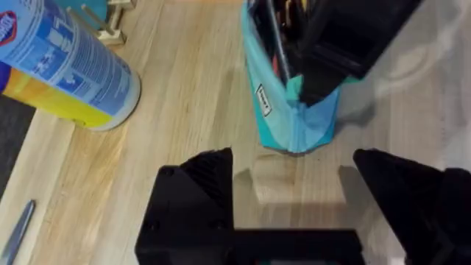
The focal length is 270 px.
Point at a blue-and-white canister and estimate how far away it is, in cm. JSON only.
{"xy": [62, 62], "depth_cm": 26.0}
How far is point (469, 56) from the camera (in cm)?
28.1
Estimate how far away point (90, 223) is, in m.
0.34
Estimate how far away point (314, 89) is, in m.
0.18
